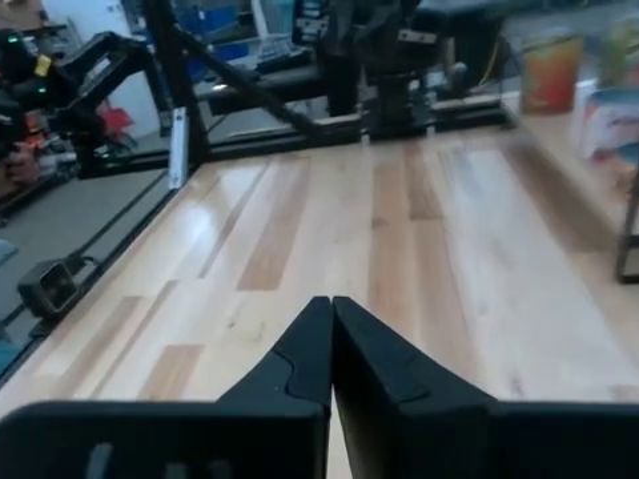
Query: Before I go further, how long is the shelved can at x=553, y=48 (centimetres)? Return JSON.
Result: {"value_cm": 10.6}
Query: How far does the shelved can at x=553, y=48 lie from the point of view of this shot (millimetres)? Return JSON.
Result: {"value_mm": 534}
